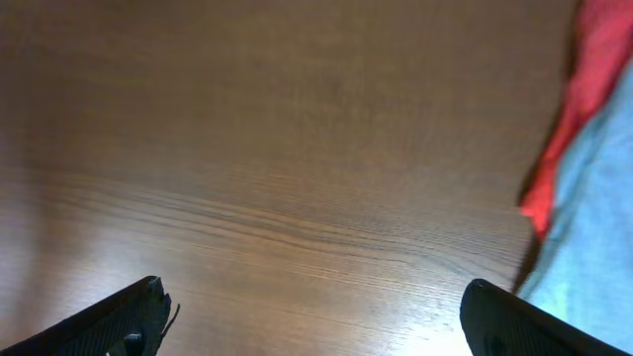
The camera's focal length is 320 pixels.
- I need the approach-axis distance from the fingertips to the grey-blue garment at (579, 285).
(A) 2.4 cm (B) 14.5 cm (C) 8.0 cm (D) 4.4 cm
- (B)
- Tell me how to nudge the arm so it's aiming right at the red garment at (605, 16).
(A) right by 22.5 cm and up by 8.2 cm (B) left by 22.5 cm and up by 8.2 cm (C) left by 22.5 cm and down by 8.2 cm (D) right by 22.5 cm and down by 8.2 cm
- (A)
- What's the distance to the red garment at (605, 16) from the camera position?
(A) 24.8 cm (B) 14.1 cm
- (A)
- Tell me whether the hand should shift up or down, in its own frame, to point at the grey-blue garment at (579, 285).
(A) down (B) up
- (A)
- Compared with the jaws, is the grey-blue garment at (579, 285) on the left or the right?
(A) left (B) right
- (B)
